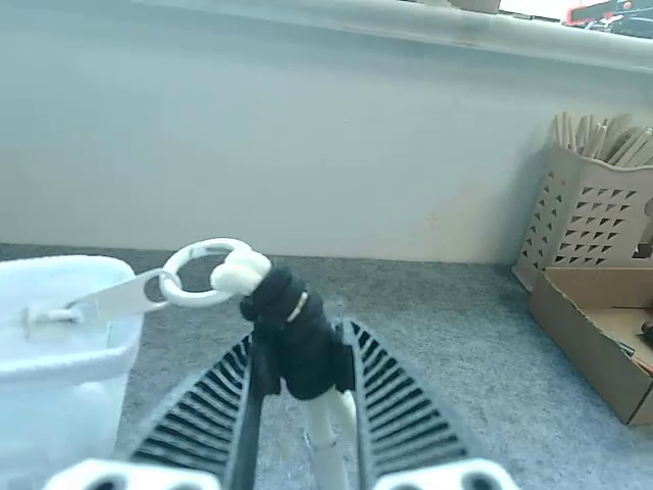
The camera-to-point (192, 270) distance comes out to 54cm.
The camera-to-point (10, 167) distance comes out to 52cm.
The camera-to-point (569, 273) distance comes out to 57cm.
